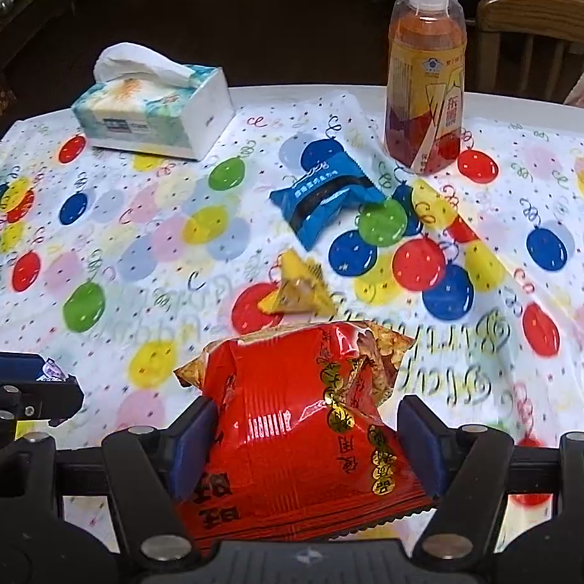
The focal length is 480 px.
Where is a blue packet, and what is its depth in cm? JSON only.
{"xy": [335, 184], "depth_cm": 39.7}
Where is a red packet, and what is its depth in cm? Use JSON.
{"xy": [303, 456], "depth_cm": 11.8}
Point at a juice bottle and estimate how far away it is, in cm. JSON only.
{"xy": [428, 22], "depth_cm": 31.2}
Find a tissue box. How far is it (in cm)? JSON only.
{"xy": [139, 114], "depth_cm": 43.6}
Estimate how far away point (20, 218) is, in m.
0.482
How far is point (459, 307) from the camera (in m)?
0.360
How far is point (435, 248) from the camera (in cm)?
38.8
